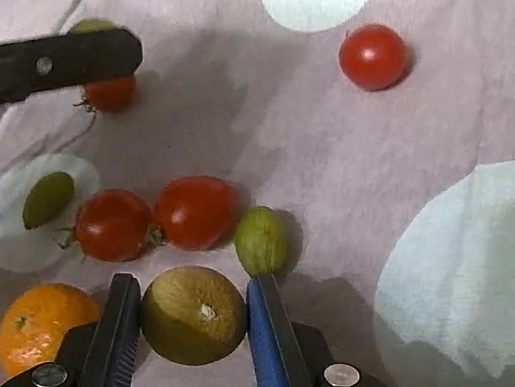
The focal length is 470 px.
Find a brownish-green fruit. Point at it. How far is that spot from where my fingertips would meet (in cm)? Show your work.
Where the fingertips would meet: at (196, 296), depth ≈ 12.9 cm
Brownish-green fruit: at (193, 315), depth ≈ 10.9 cm
Ahead = object depth - fingertip depth = 10.9 - 12.9 = -2.0 cm
Right of the fingertips ≈ -0.1 cm
Down from the fingertips ≈ -0.1 cm
Straight-line distance = sqrt(ahead^2 + right^2 + down^2) = sqrt((-2.0)^2 + (-0.1)^2 + (-0.1)^2) = 2.0 cm
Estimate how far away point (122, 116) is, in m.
0.249
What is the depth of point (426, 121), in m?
0.156
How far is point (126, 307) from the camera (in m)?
0.104
